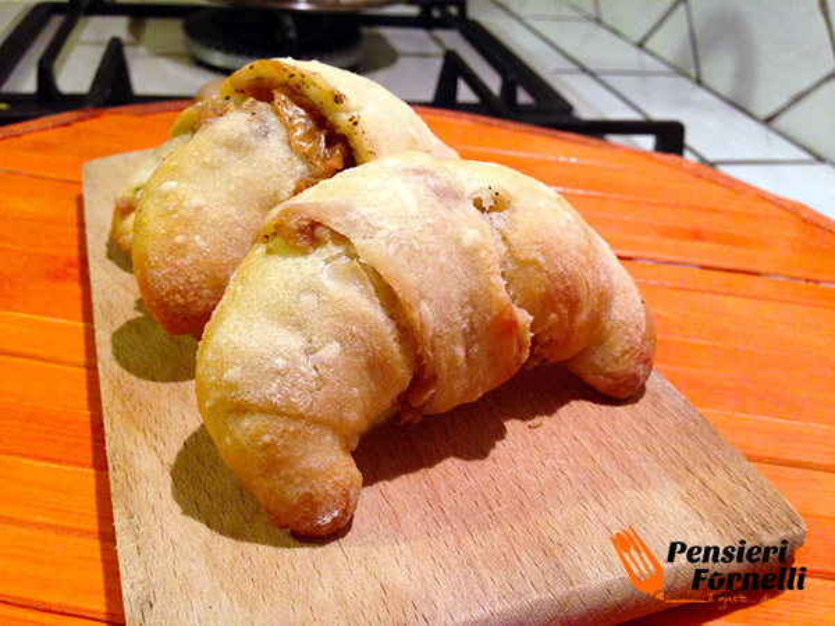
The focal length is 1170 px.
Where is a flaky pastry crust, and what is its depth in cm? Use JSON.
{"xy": [401, 319], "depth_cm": 27.0}
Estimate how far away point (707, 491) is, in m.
0.289
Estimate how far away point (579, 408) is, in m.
0.315
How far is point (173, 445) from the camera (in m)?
0.287
